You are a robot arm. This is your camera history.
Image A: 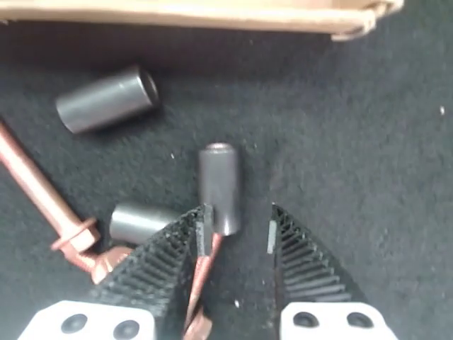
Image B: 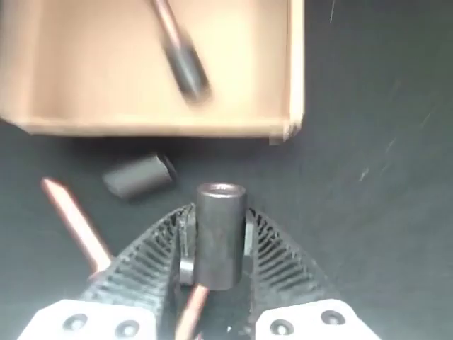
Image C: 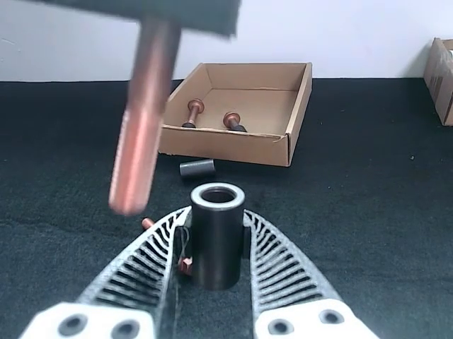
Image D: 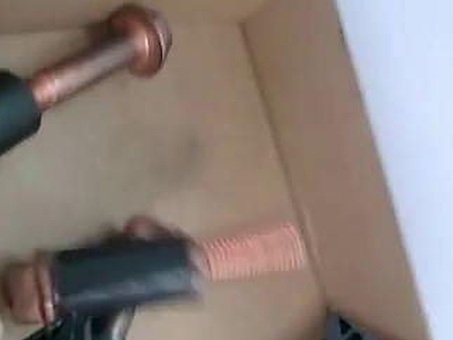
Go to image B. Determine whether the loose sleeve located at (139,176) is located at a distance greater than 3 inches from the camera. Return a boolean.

true

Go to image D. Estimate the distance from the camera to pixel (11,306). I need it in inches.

Pixel (11,306) has a depth from the camera of 5.6 inches.

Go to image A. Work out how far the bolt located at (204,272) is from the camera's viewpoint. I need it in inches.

From the lens, the bolt located at (204,272) is about 5.5 inches away.

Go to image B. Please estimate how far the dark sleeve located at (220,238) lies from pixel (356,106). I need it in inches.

In the real scene, the dark sleeve located at (220,238) and pixel (356,106) are separated by 4.1 inches, point to point.

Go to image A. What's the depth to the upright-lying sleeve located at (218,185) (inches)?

The photo places the upright-lying sleeve located at (218,185) at a depth of 5.0 inches.

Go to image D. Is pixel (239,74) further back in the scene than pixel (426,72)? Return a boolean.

false

